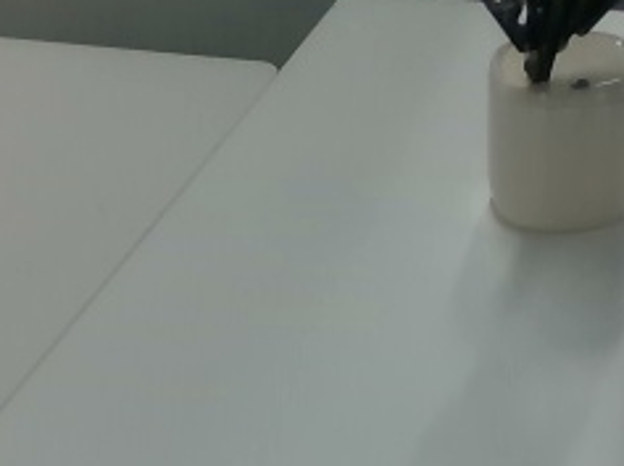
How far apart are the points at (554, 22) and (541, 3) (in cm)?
2.3
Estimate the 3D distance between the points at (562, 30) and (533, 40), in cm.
2.7
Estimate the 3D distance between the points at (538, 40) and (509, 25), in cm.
4.6
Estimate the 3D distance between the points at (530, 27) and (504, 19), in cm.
5.7
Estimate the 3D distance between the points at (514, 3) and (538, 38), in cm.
5.0
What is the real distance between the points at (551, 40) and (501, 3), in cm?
6.9
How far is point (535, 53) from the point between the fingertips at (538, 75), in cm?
3.6
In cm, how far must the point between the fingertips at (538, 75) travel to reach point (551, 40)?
5.0
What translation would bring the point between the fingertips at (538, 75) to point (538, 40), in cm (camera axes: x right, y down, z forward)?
-0.9, -1.8, -4.8
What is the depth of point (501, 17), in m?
1.295
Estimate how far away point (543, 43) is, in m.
1.341
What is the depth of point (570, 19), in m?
1.323
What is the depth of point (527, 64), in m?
1.371
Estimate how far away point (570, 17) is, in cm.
132.2
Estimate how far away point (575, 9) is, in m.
1.315
